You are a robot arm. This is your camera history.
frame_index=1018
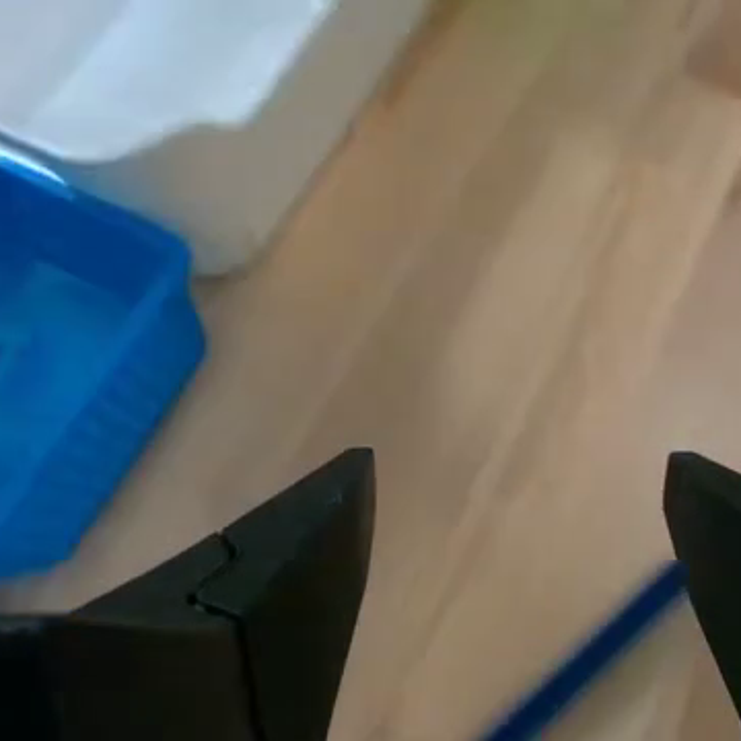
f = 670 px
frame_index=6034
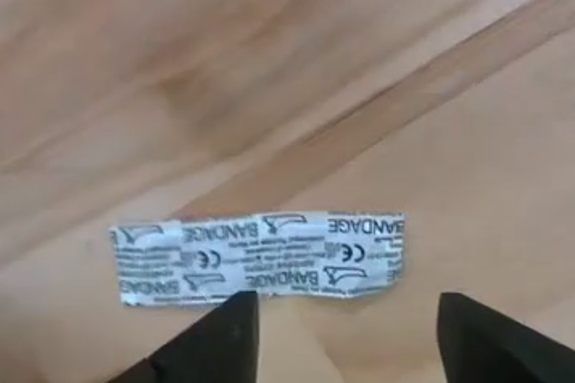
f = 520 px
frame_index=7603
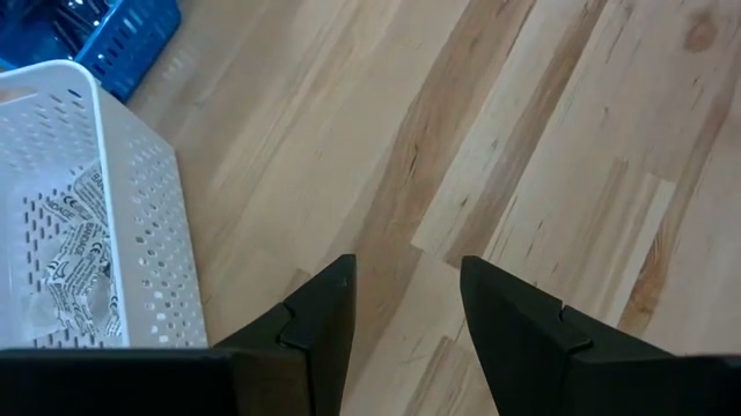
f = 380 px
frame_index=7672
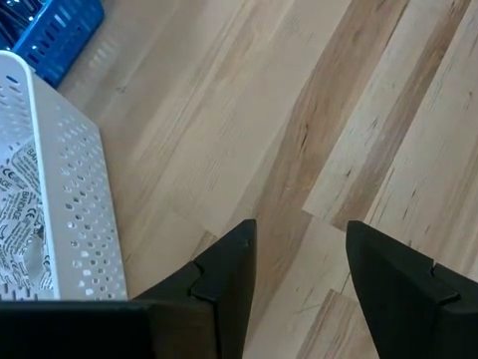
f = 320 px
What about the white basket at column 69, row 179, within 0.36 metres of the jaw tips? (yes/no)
Yes.
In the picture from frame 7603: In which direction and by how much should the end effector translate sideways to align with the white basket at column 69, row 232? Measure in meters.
0.205 metres to the left.
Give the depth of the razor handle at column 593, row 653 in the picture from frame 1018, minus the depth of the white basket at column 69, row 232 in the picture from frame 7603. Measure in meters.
-0.044 metres.
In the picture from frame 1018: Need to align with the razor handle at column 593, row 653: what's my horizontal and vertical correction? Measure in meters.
0.028 metres to the right; 0.087 metres down.
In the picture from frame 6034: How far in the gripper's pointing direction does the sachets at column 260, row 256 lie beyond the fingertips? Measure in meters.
About 0.052 metres.
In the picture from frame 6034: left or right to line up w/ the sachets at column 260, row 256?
Left.
